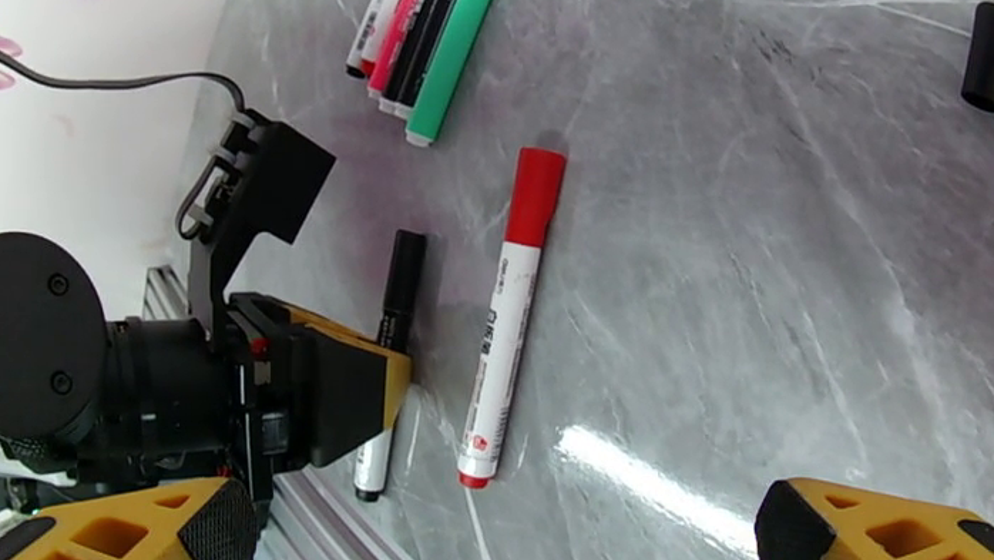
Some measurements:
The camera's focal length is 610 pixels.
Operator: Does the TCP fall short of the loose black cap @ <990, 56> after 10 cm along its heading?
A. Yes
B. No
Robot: B
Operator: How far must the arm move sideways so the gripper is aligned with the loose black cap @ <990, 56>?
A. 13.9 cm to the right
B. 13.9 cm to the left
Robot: A
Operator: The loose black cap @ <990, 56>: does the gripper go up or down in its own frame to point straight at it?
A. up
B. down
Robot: A
